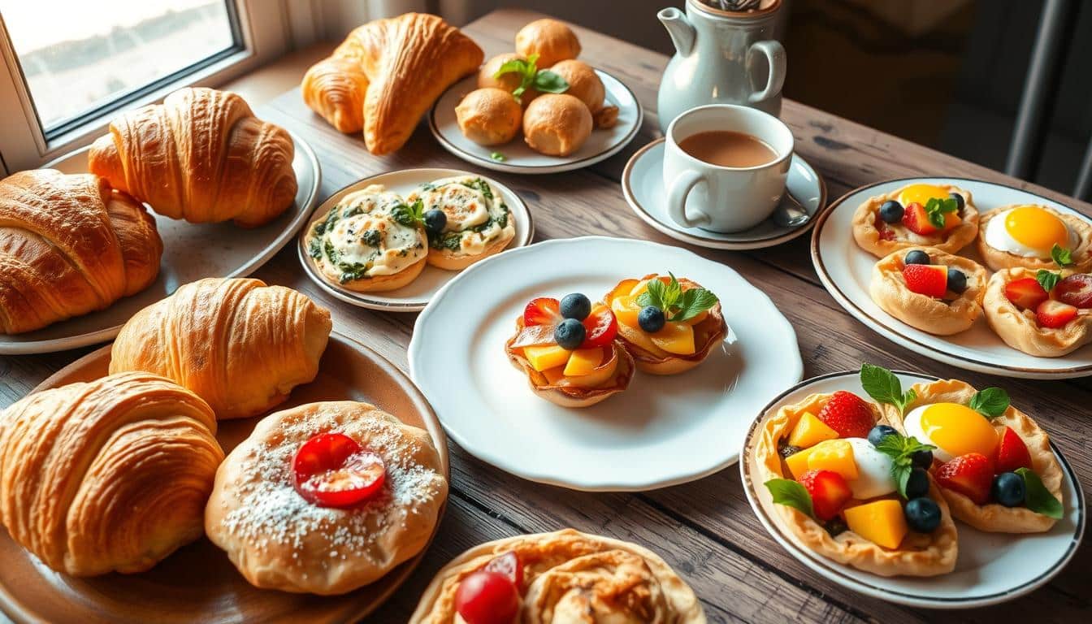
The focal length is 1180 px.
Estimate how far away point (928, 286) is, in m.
0.76
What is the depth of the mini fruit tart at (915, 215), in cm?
82.3
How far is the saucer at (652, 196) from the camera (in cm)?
88.4
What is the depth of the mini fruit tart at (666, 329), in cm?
73.9
